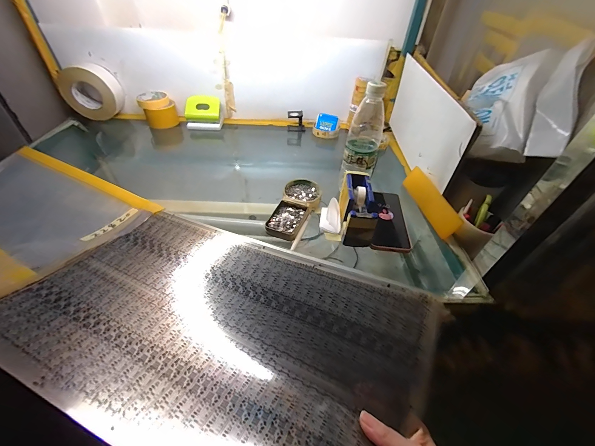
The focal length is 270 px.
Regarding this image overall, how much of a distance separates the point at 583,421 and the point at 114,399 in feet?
3.594

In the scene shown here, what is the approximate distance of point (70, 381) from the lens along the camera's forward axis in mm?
278

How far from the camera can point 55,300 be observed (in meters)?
0.360

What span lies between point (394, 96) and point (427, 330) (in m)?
0.742

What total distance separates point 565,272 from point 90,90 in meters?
1.210

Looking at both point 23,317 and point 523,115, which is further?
point 523,115

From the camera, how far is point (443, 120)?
54.0 centimetres

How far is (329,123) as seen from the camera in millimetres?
794

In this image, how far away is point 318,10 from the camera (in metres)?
0.935

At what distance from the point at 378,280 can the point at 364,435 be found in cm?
17.1

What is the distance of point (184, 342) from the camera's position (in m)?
0.336

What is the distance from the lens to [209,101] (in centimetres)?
78.7

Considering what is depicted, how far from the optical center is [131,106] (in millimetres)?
865

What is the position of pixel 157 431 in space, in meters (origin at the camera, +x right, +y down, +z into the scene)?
(-0.129, 0.193, 0.248)

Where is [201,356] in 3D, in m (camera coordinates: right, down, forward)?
(-0.117, 0.161, 0.324)

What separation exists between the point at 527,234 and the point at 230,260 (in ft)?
1.447

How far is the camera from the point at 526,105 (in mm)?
446

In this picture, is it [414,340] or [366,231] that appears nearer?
[414,340]

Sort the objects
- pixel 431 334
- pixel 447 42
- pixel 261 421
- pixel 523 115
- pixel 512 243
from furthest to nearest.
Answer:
pixel 447 42 > pixel 523 115 > pixel 512 243 > pixel 431 334 > pixel 261 421

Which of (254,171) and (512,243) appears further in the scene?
(254,171)

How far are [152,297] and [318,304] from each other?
0.239 metres

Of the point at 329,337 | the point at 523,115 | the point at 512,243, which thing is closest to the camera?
the point at 329,337

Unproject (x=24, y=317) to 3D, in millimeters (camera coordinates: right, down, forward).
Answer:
(-338, 118, 331)
